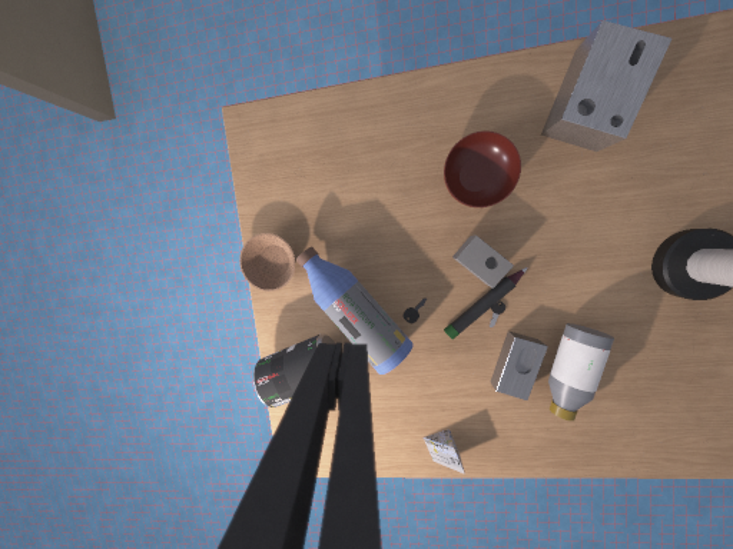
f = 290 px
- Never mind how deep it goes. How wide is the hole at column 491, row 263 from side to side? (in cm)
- 1.6 centimetres
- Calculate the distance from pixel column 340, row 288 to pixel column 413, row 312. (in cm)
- 12.0 centimetres
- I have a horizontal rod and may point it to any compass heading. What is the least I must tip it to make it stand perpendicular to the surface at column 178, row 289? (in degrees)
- 90°
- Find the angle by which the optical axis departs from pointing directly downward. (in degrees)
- 10°
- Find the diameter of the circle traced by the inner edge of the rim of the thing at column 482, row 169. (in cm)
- 9.0 centimetres
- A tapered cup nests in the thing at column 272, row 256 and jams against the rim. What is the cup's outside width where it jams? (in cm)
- 8.0 centimetres
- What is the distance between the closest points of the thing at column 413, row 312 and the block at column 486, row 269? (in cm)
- 6.8 centimetres
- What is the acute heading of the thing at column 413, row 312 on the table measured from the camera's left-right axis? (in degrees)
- 50°
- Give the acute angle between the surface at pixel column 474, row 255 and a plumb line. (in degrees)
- 90°
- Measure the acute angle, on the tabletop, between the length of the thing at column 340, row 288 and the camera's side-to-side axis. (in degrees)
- 48°
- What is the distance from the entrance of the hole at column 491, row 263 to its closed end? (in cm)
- 1.0 centimetres
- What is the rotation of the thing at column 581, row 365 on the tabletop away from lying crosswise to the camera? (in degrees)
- 78°
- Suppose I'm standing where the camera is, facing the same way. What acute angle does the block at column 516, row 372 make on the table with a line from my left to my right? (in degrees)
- 75°
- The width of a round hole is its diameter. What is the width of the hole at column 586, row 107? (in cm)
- 1.8 centimetres
